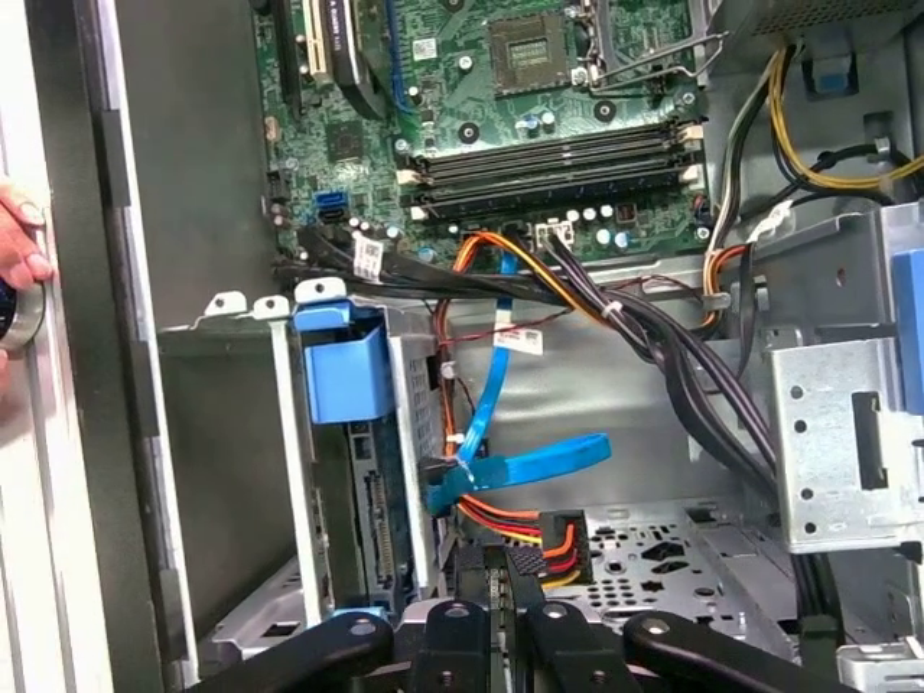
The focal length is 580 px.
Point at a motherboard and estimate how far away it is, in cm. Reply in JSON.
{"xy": [428, 121], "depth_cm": 32.6}
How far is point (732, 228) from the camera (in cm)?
30.7
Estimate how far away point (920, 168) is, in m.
0.245
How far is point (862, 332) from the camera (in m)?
0.176
